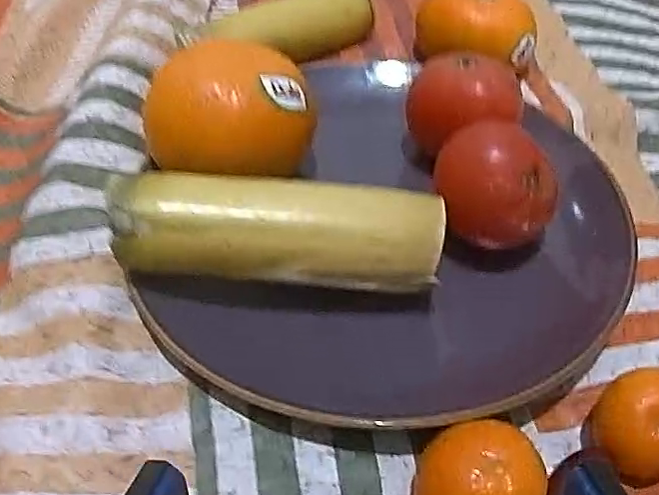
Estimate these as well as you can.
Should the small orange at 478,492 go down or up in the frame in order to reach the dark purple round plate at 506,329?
Up
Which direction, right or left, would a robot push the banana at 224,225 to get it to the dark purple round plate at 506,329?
Right
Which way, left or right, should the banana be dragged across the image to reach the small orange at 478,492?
Right
